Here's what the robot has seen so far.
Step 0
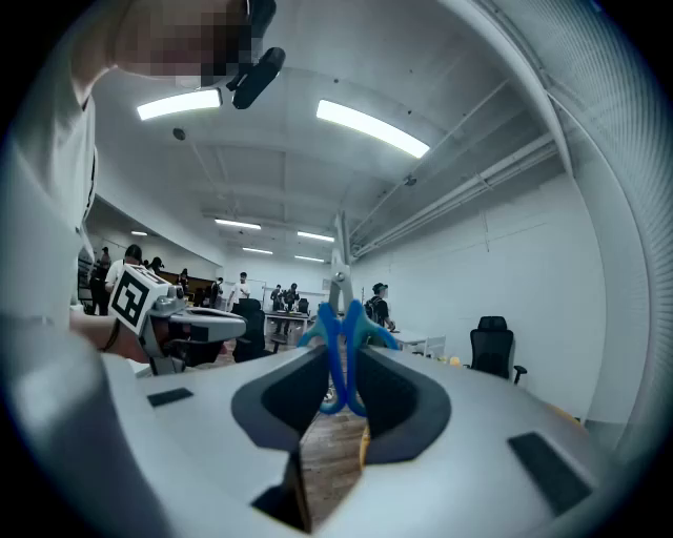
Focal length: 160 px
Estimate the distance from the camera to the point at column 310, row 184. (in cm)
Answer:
344 centimetres.
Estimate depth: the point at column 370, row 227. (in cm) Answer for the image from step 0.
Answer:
473 centimetres.
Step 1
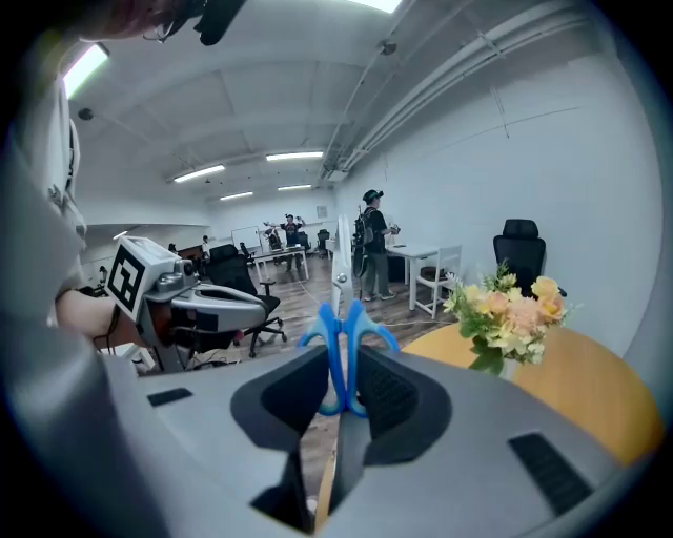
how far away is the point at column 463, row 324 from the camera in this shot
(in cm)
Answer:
22 centimetres.
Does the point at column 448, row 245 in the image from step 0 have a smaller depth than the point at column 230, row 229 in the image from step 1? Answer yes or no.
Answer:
Yes.
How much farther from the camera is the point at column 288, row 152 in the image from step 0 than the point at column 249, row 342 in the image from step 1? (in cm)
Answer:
99 centimetres.
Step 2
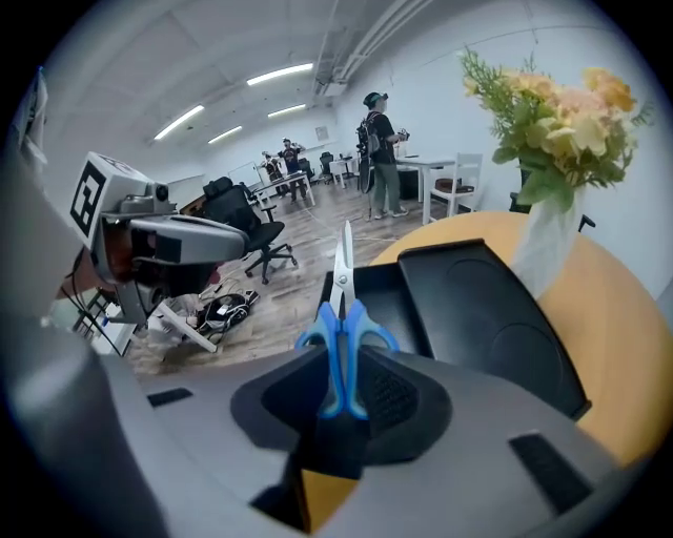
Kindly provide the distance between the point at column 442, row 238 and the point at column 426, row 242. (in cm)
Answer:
5 centimetres.
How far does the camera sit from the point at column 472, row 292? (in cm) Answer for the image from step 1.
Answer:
21 centimetres.
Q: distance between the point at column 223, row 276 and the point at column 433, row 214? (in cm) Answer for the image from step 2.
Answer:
310 centimetres.
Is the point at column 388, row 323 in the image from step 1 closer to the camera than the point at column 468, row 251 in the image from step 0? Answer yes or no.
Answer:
Yes.
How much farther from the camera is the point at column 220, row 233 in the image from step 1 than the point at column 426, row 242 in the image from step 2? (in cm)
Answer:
489 centimetres.
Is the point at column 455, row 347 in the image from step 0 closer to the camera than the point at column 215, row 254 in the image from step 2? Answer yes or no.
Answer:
No.
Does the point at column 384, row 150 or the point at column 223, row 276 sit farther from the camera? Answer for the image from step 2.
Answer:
The point at column 223, row 276.
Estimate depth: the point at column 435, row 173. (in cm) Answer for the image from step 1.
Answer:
201 centimetres.
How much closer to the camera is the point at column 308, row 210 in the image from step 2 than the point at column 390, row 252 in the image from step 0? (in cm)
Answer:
103 centimetres.
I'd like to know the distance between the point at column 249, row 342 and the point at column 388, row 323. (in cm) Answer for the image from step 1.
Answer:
167 centimetres.
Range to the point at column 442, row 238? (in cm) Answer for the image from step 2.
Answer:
34 centimetres.
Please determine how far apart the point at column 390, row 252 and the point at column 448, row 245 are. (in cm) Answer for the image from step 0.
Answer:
187 centimetres.
